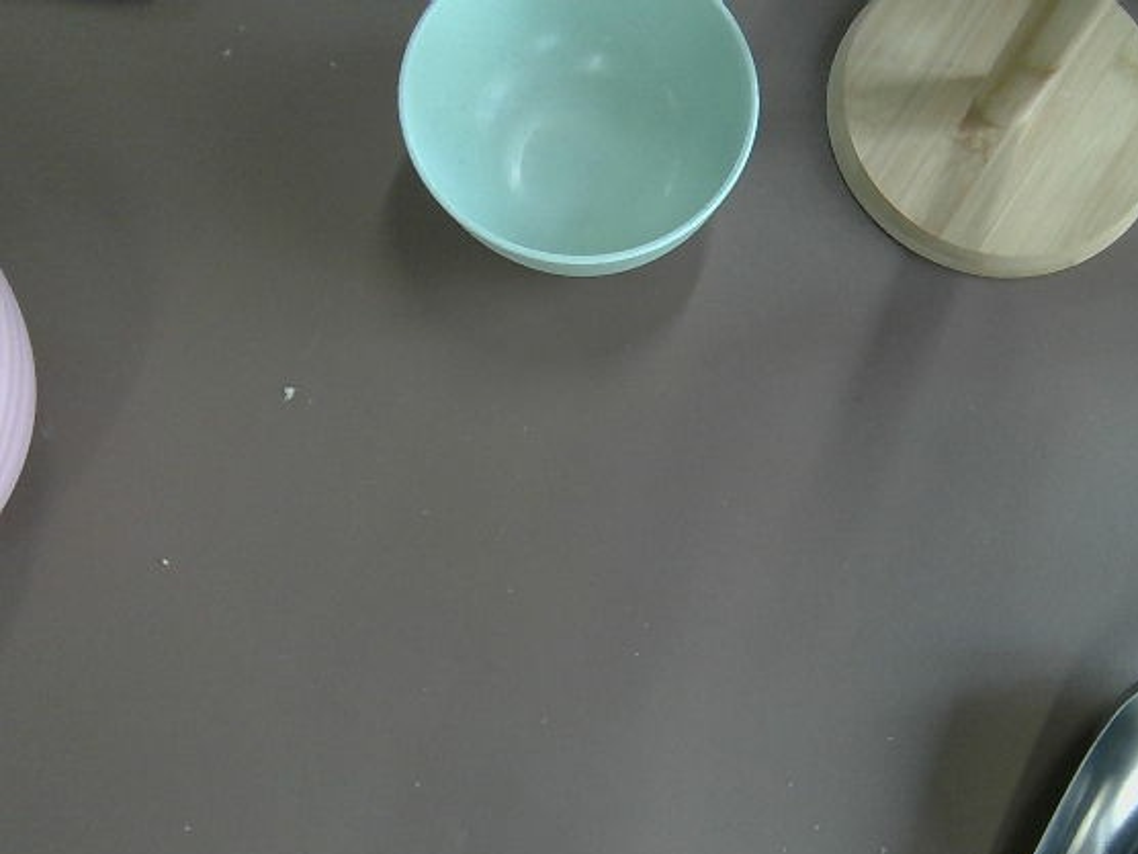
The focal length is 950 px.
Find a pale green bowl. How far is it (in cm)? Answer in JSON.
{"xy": [580, 132], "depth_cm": 40.2}
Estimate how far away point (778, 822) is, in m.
0.366
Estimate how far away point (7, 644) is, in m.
0.366
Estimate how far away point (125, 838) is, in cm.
35.5
